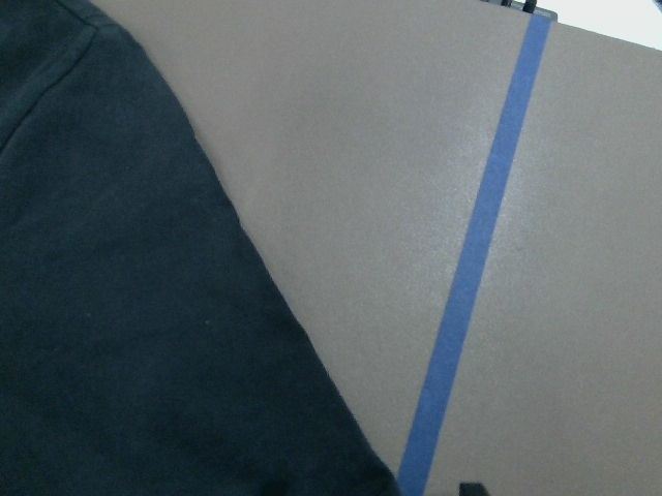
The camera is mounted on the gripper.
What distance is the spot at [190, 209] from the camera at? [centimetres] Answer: 19.4 centimetres
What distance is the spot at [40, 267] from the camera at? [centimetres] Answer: 18.2 centimetres
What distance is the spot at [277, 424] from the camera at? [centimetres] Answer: 16.6 centimetres
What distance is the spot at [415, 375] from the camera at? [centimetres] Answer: 17.5 centimetres
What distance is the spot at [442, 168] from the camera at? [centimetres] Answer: 20.5 centimetres
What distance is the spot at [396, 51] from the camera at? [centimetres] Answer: 22.7 centimetres
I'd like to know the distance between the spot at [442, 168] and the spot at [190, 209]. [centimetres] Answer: 10.7 centimetres
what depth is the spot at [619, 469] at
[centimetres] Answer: 16.5 centimetres
